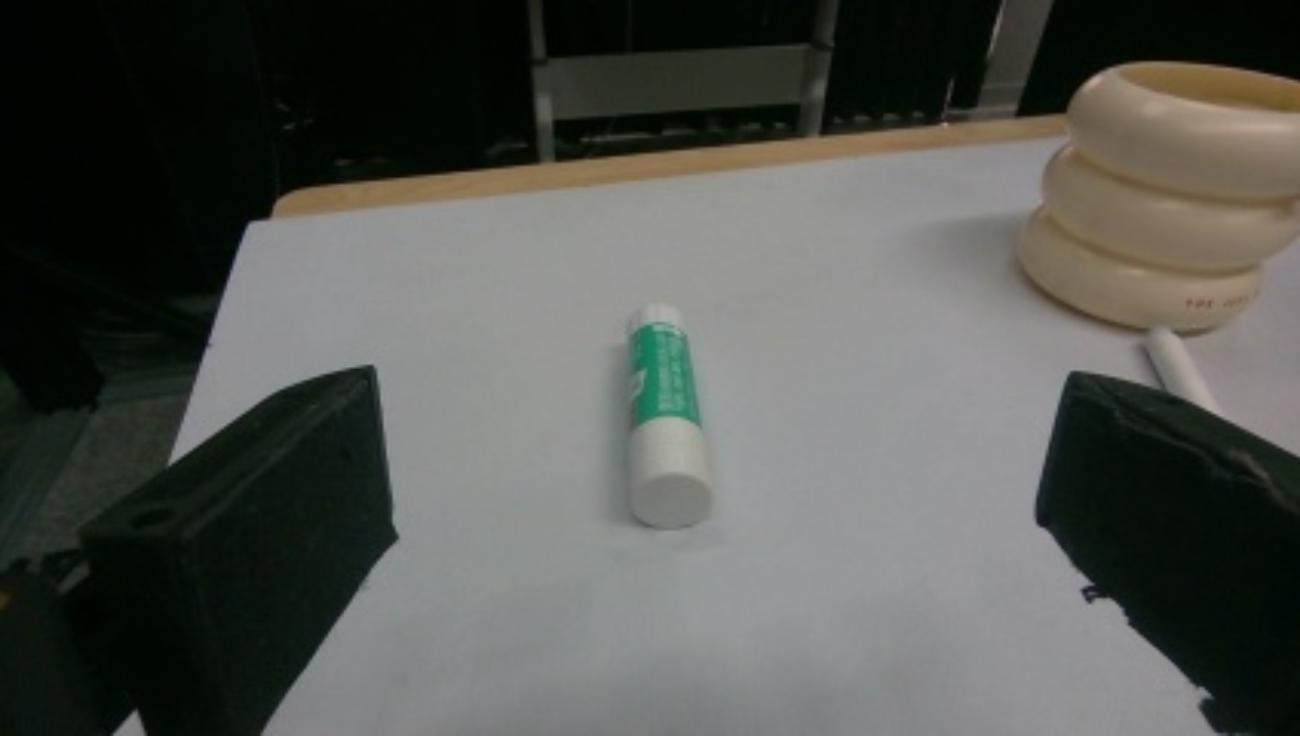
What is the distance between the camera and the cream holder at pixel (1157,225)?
around 28cm
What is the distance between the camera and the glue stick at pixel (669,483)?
around 20cm
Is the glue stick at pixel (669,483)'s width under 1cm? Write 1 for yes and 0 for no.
0
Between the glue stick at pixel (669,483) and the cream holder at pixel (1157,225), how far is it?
around 24cm
